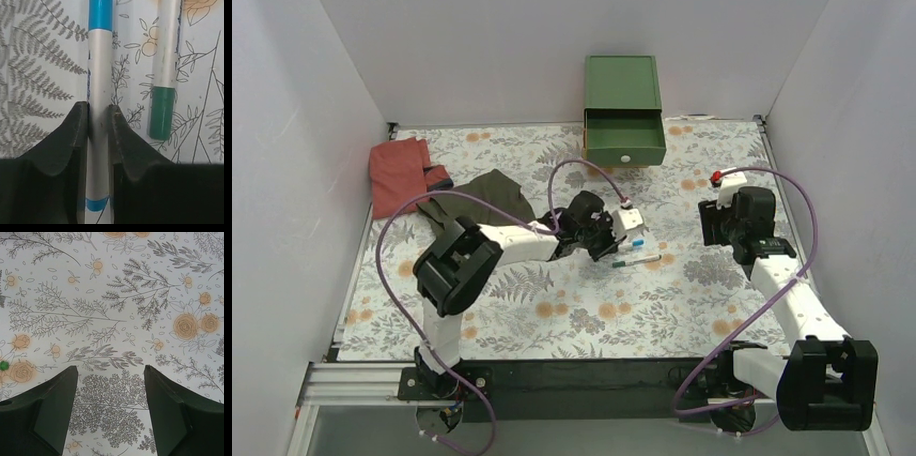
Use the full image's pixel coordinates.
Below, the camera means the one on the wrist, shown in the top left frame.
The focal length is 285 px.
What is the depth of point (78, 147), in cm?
8.8
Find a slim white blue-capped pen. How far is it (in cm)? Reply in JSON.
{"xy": [100, 44], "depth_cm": 14.5}
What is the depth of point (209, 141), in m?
0.168
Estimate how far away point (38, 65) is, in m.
0.178
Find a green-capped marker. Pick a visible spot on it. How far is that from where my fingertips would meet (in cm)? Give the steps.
Where the fingertips would meet: at (97, 110), depth ≈ 14.9 cm
Green-capped marker: at (167, 37), depth ≈ 16.1 cm
Ahead = object depth - fingertip depth = 16.1 - 14.9 = 1.2 cm
Right of the fingertips ≈ 4.0 cm
Down from the fingertips ≈ -4.0 cm
Total distance = √(ahead² + right² + down²) = √(1.2² + 4.0² + (-4.0)²) = 5.8 cm
